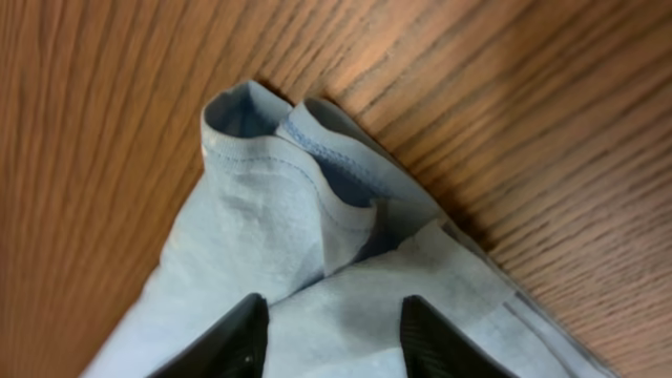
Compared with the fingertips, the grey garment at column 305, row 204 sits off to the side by 1.1 centimetres left.
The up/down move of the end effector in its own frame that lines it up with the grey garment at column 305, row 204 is 1.3 centimetres up.
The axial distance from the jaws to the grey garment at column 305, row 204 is 4.1 centimetres.
